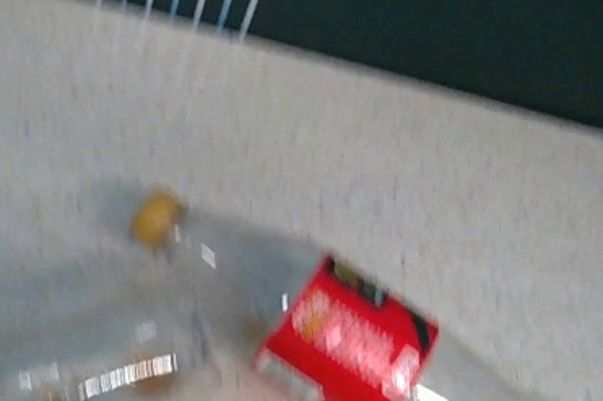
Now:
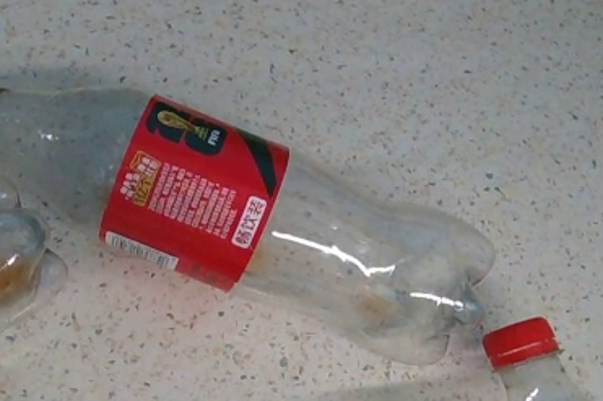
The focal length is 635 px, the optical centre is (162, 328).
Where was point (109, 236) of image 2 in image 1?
[264, 361]
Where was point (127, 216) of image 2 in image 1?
[291, 346]
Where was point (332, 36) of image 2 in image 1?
[455, 247]
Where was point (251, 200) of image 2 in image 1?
[406, 358]
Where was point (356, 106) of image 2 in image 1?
[472, 308]
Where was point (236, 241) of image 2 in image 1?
[385, 391]
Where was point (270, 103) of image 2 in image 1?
[399, 288]
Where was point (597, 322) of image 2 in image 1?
out of view
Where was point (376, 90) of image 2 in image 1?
[490, 299]
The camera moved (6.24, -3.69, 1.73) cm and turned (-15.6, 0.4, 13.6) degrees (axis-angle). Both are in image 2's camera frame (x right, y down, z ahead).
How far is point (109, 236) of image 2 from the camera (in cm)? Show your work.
Match in image 1: (264, 361)
Lens distortion: small
With the camera's turn undone = (264, 361) rotated by (15.6, -0.4, -13.6) degrees = (246, 162)
Disparity in x = 246 − 109 = 137 px
Pixels from centre = 246 − 162 = 84 px
Depth = (focal length × move right − pixels from centre × move ahead) / disparity = (635 × 6.24 − 84 × 1.73) / 137 = (3962.4 − 145.32) / 137 = 3817.08 / 137 = 27.9 cm
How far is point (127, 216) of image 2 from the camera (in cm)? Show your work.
Match in image 1: (291, 346)
Lens distortion: small
With the camera's turn undone = (291, 346) rotated by (15.6, -0.4, -13.6) degrees = (271, 140)
Disparity in x = 271 − 127 = 144 px
Pixels from centre = 271 − 162 = 109 px
Depth = (focal length × move right − pixels from centre × move ahead) / disparity = (635 × 6.24 − 109 × 1.73) / 144 = (3962.4 − 188.57) / 144 = 3773.83 / 144 = 26.2 cm
